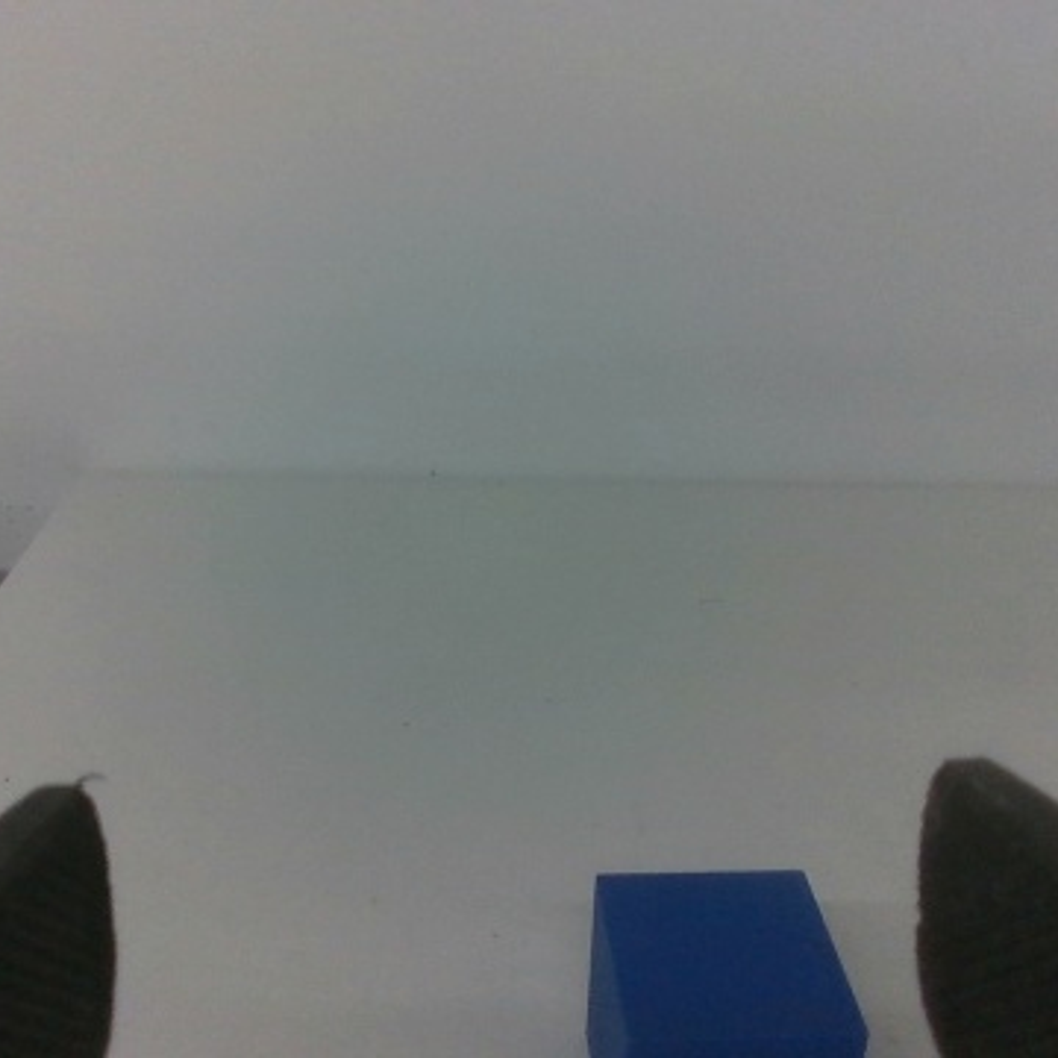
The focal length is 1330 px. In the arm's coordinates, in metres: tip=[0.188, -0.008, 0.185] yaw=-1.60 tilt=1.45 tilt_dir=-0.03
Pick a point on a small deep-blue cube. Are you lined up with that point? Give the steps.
Small deep-blue cube: at (724, 962)
Where the gripper would land, going straight down: below the image
Gap right in the image ≈ 0.057 m
Gap up in the image ≈ 0.122 m
Image right, in the arm's axes = (cos(yaw), sin(yaw)) = (cos(-1.60), sin(-1.60)) = (-0.029, -1.000)
Image up, in the arm's axes = (-sin(yaw), cos(yaw)) = (1.000, -0.029)
Move = gap right * image right + gap up * image up = 0.057 * (-0.029, -1.000) + 0.122 * (1.000, -0.029) = (0.120, -0.061) m
New position = tip + move = (0.188, -0.008) + (0.120, -0.061) = (0.308, -0.069) m
Distance to move = sqrt(0.120^2 + (-0.061)^2) = 0.135 m
Lined up (within 0.02 m)? 0.135 >= 0.02, so no
